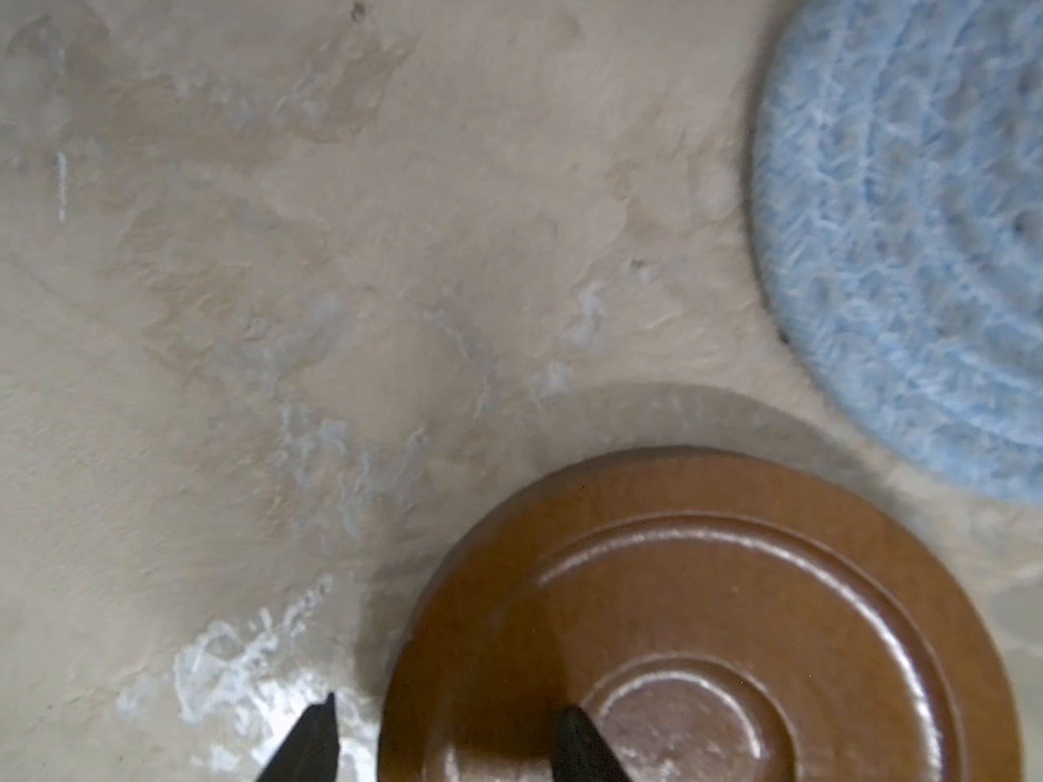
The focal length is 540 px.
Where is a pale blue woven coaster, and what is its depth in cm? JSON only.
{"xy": [1004, 128], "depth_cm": 9.1}
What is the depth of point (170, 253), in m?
0.104
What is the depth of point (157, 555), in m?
0.109
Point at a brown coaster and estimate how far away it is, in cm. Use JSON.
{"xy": [692, 592], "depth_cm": 9.3}
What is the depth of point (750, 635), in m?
0.094
